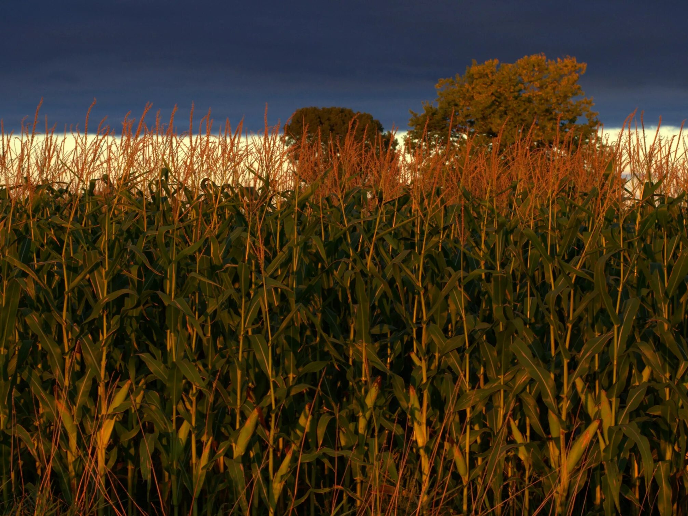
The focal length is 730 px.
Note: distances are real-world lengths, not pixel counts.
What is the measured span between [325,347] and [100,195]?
266cm

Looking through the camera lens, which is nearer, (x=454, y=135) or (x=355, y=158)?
(x=355, y=158)

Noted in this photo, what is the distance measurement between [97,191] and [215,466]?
3.47m

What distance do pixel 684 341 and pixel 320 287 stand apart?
1.89m

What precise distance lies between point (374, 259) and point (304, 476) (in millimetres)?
1287

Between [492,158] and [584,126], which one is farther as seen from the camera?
[584,126]

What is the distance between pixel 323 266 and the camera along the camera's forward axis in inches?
162

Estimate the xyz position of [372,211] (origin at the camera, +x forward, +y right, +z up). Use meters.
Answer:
(5.40, 0.21, 0.34)

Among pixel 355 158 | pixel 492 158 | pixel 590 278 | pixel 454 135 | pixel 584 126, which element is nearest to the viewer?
pixel 590 278

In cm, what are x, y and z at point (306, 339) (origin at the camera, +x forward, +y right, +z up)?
(401, -21, -44)

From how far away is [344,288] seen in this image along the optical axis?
13.3 feet

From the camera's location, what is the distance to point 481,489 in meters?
3.76

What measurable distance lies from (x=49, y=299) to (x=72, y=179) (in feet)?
5.35

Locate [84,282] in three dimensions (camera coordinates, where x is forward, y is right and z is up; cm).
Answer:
(402, -142, -13)

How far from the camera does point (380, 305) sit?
157 inches

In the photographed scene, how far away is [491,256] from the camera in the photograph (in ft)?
14.3

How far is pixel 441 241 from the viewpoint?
4.28m

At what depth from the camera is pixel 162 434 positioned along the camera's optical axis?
3883 mm

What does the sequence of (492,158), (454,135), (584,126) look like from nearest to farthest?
1. (492,158)
2. (454,135)
3. (584,126)

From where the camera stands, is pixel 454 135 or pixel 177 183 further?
pixel 454 135

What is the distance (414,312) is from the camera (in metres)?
3.82

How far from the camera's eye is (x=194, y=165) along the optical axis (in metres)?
4.61

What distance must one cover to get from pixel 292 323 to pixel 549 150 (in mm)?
5813
